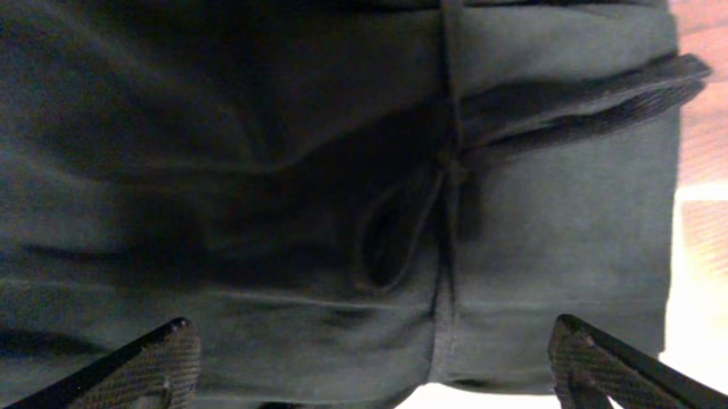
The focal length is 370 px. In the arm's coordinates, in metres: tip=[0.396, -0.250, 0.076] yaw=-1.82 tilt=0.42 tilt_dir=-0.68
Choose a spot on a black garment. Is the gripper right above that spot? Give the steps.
Black garment: at (225, 128)
Spot straight below the gripper: (336, 270)
Offset right in the picture: about -0.045 m
Offset up in the picture: about 0.060 m
Picture right, in the arm's axes = (cos(yaw), sin(yaw)) = (cos(-1.82), sin(-1.82)) = (-0.247, -0.969)
Picture up, in the arm's axes = (-sin(yaw), cos(yaw)) = (0.969, -0.247)
Move = offset right * picture right + offset up * picture up = -0.045 * (-0.247, -0.969) + 0.060 * (0.969, -0.247) = (0.069, 0.029) m
Target = tip + move = (0.396, -0.250) + (0.069, 0.029) = (0.465, -0.221) m
Distance to move = sqrt(0.069^2 + 0.029^2) = 0.075 m
Lined up (within 0.02 m)? 0.075 >= 0.02, so no
